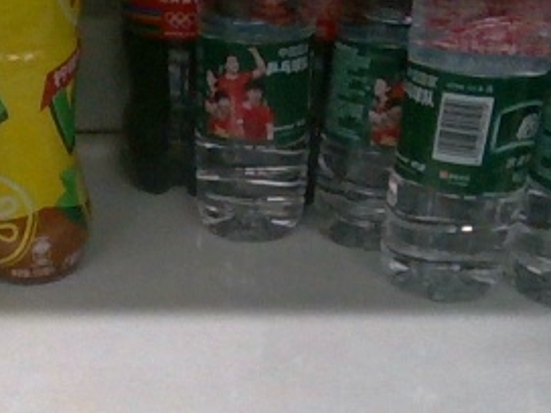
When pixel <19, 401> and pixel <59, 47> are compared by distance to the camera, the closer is pixel <19, 401>.
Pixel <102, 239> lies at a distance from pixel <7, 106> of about 12.1 cm.
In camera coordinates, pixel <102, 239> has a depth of 46.7 cm.
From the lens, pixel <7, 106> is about 36.7 cm away.
